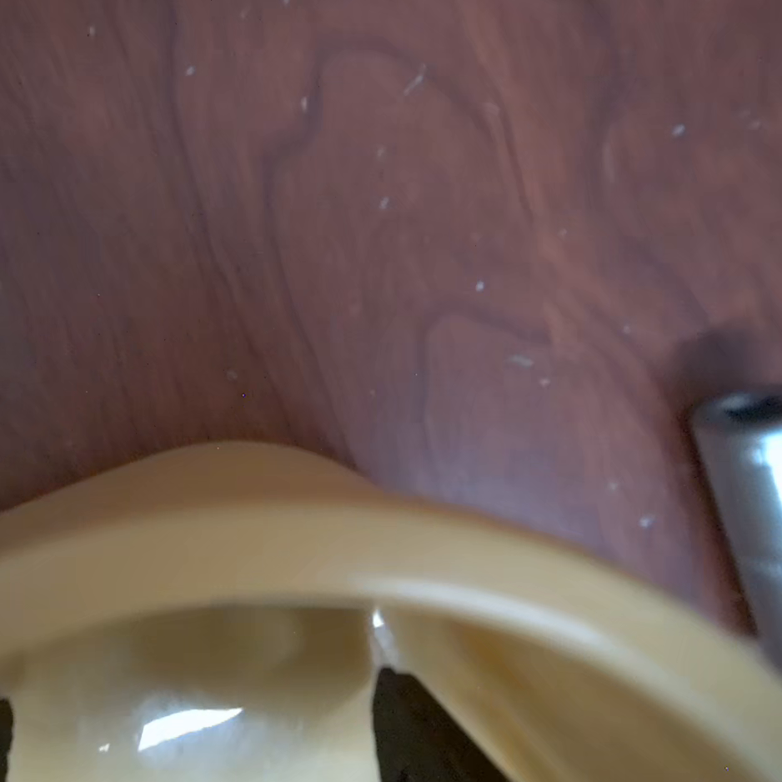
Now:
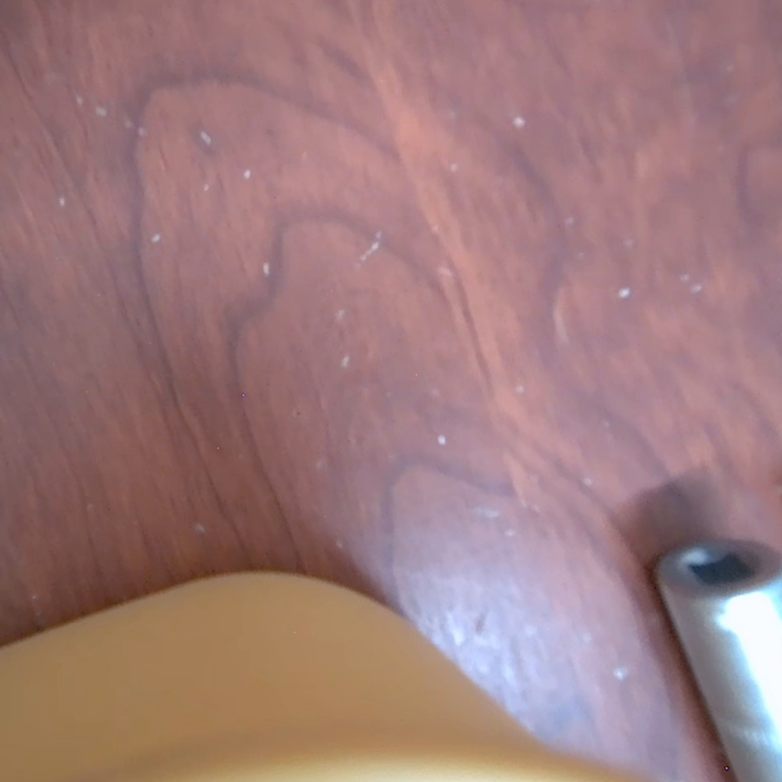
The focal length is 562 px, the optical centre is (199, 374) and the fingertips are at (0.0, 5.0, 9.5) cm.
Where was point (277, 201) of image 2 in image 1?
[317, 29]
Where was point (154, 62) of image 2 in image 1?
out of view
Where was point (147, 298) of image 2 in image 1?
[181, 136]
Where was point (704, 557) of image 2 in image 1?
[742, 402]
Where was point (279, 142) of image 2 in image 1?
out of view
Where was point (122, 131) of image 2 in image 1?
out of view
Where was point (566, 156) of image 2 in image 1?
out of view
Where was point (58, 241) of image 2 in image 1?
[88, 74]
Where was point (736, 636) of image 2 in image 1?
[769, 469]
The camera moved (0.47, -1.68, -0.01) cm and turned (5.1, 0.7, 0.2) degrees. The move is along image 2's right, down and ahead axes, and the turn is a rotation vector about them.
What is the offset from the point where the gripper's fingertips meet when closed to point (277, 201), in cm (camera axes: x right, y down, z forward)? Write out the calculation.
In image 1: (317, 29)
Lens distortion: small
With the camera's turn undone = (317, 29) rotated by (-5.1, -0.7, -0.2) degrees = (303, 95)
Parallax in y = 95 - 201 = -106 px
Pixels from centre = 95 - 374 = -279 px
Depth = (focal length * move down - pixels from centre * move ahead) / parallax = (562 * (-1.68) - (-279) * (-0.01)) / (-106) = (-944.16 - 2.79) / (-106) = -946.95 / (-106) = 8.9 cm
Right of the camera: about 1.2 cm
Down from the camera: about -2.6 cm
From the fingertips = (right, down, depth) - fingertips = (1.2, -2.6, 8.9) - (0.0, 5.0, 9.5) = (1.2, -7.6, -0.6) cm
Would closing now pinch that exact spot? no
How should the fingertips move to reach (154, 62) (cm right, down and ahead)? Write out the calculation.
In image 1: out of view, so can't triangulate
Depth: about 9.7 cm
Right of the camera: about -0.8 cm
Down from the camera: about -5.0 cm
From the fingertips = (right, down, depth) - fingertips = (-0.8, -5.0, 9.7) - (0.0, 5.0, 9.5) = (-0.8, -10.0, 0.2) cm
Would closing now pinch that exact spot? no
